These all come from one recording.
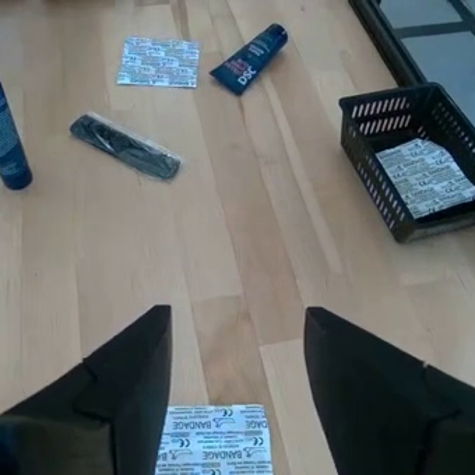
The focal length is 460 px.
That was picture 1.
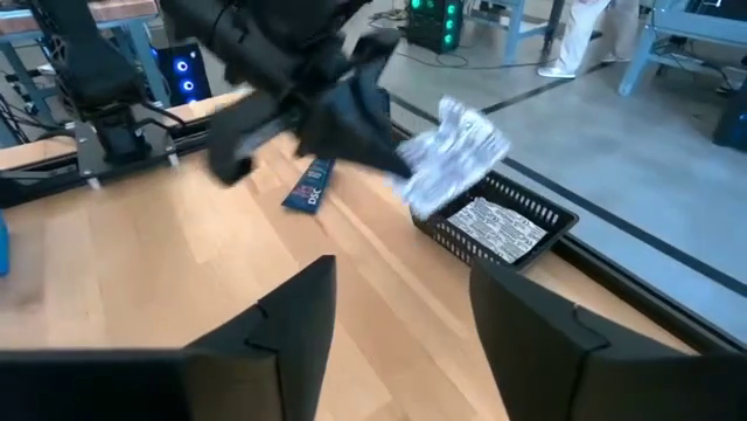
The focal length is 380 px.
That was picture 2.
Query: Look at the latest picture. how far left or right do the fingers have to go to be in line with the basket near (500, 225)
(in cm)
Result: For the basket near (500, 225): 13.2 centimetres right.
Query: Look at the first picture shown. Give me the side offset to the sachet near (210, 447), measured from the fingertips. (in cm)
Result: Probably 0.3 centimetres left.
